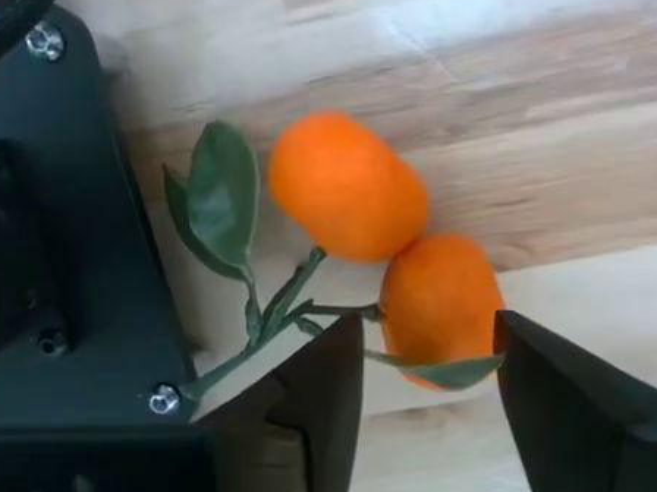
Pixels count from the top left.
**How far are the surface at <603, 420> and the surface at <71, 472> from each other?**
58 millimetres

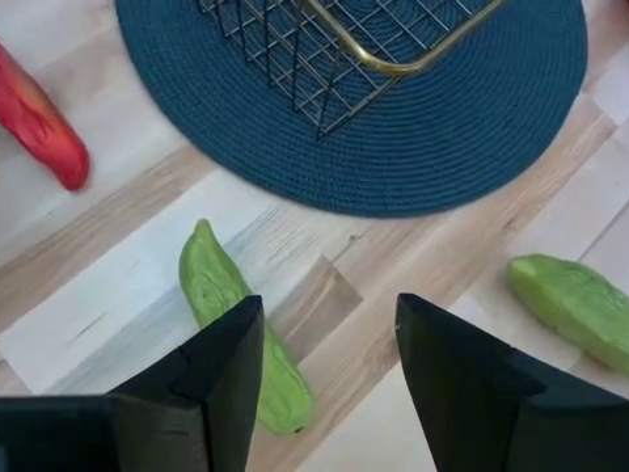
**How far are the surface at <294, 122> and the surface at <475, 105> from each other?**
145 millimetres

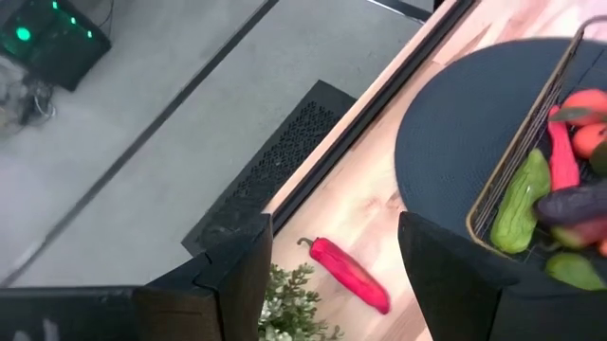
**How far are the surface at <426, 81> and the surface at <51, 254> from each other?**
2108 millimetres

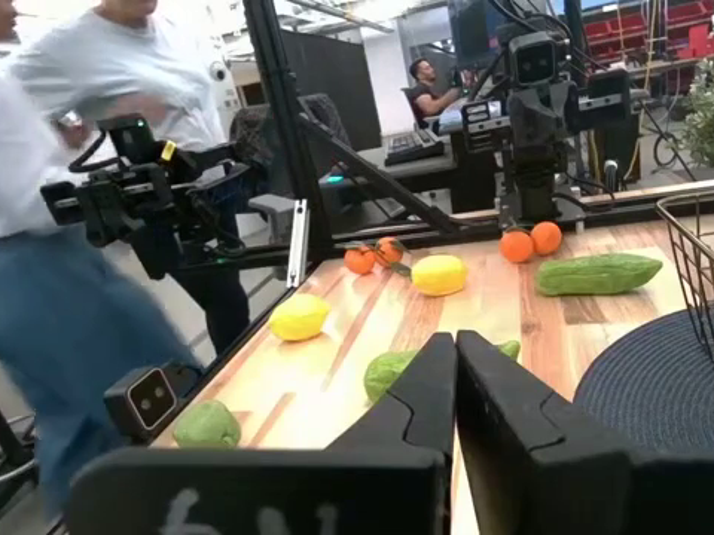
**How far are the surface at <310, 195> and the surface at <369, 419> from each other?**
710 millimetres

